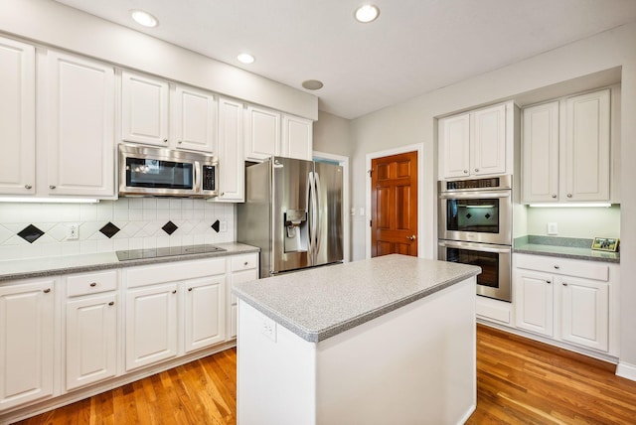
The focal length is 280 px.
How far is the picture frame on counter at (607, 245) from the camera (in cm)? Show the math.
Endpoints: (592, 244), (619, 245)
Real span ≈ 25.0 cm
Apparent span = √((619 - 592)² + (245 - 244)²) = 27 px
Depth = focal length · real span / apparent span = 280 · 25.0 / 27 = 259.3 cm
